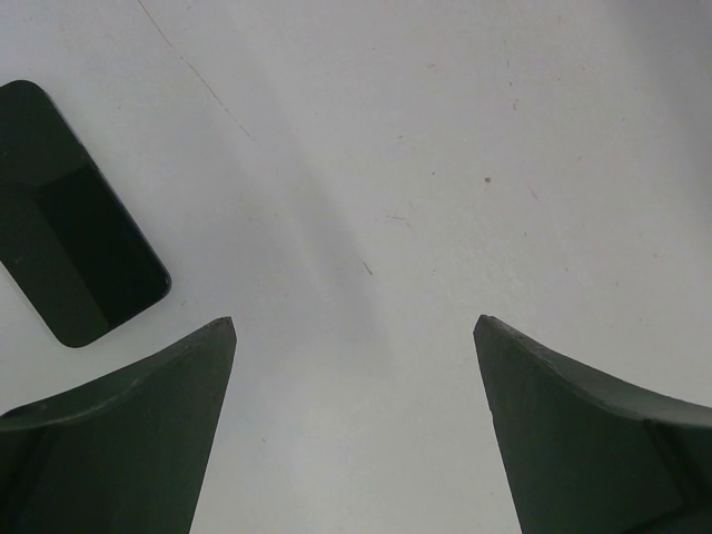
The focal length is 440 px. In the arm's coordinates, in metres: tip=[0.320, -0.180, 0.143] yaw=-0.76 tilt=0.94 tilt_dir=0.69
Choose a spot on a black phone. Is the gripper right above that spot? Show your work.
Black phone: at (75, 250)
Spot straight below the gripper: (324, 307)
Error right in the image ≈ -0.145 m
Error up in the image ≈ 0.035 m
Image right, in the arm's axes = (cos(yaw), sin(yaw)) = (cos(-0.76), sin(-0.76)) = (0.725, -0.689)
Image up, in the arm's axes = (-sin(yaw), cos(yaw)) = (0.689, 0.725)
Move = error right × image right + error up × image up = -0.145 × (0.725, -0.689) + 0.035 × (0.689, 0.725) = (-0.081, 0.125) m
Target = tip + move = (0.320, -0.180) + (-0.081, 0.125) = (0.239, -0.055) m
Distance to move = √((-0.081)² + 0.125²) = 0.149 m
Lined up (within 0.02 m)? 0.149 ≥ 0.02, so no
